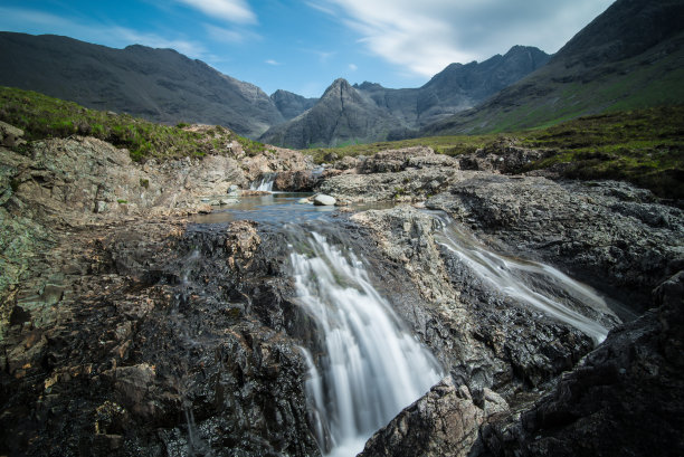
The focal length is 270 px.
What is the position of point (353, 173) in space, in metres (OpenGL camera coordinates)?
(1.34, 6.26, -30.50)

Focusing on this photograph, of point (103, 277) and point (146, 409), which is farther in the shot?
point (103, 277)

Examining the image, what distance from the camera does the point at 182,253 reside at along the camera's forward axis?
956 centimetres

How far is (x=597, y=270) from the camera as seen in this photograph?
11352mm

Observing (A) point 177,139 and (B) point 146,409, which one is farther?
(A) point 177,139

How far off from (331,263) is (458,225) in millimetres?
8733

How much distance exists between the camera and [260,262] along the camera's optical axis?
31.9 ft

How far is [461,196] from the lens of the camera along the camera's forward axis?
58.6 feet

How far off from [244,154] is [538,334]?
1300 inches

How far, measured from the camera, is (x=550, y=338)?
28.4 feet

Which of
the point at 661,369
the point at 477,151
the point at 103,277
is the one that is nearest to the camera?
the point at 661,369

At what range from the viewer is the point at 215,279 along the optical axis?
28.7 feet

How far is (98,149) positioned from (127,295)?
11.2 m

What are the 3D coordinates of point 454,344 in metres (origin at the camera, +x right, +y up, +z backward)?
(3.58, -3.71, -8.51)

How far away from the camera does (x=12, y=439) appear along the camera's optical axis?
4.73 meters

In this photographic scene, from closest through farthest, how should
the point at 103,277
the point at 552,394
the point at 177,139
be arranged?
the point at 552,394
the point at 103,277
the point at 177,139

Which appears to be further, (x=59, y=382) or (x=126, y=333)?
(x=126, y=333)

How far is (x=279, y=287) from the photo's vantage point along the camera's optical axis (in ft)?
28.6

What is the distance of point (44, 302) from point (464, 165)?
31.7m

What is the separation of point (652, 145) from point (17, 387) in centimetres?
4115

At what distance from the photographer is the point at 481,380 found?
7.73 metres

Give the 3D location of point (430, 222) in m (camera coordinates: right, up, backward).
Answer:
(4.48, 0.28, -13.44)

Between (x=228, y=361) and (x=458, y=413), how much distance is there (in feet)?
16.9
